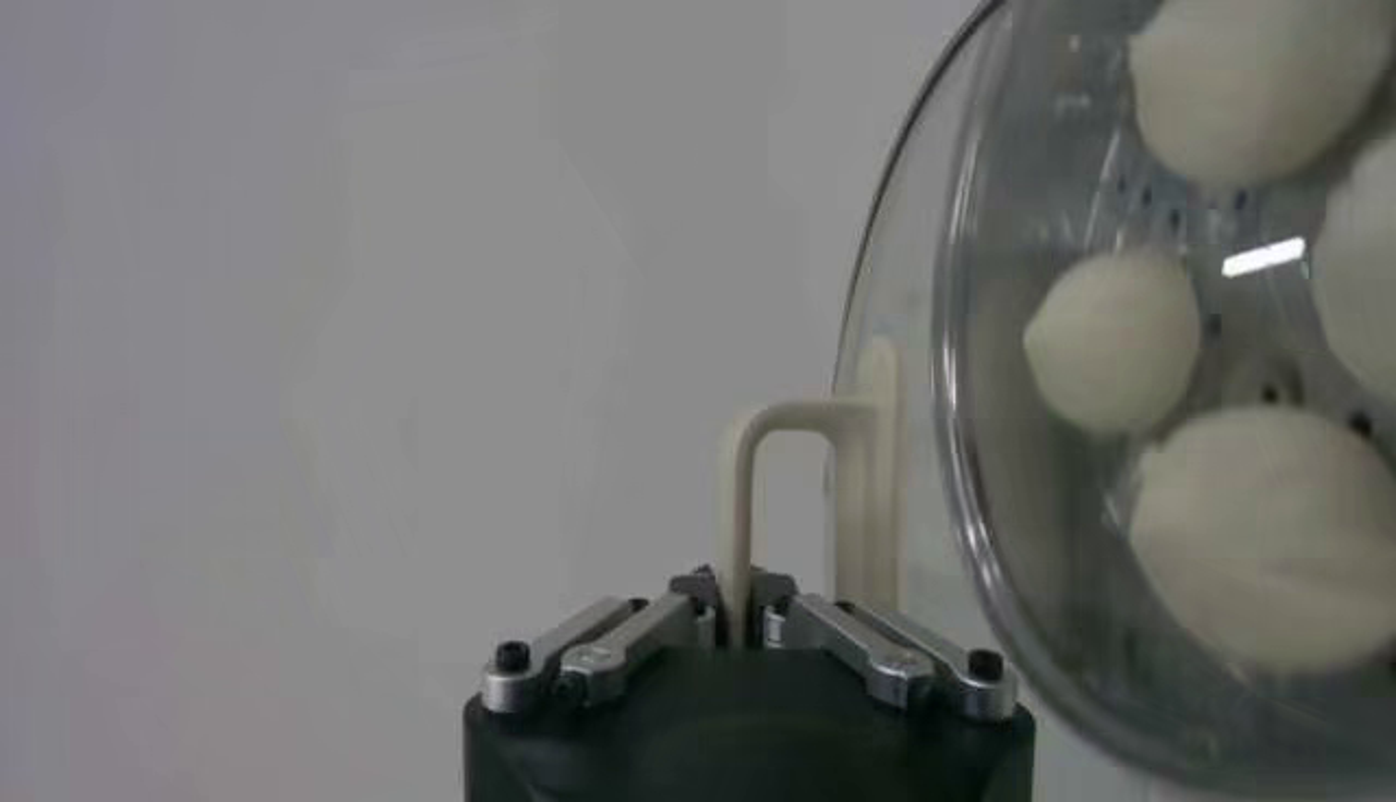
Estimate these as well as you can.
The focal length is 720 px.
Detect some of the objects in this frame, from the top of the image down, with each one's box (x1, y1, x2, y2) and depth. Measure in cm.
1. white steamed bun: [1130, 0, 1396, 187], 21.7 cm
2. white steamed bun: [1023, 251, 1200, 434], 26.5 cm

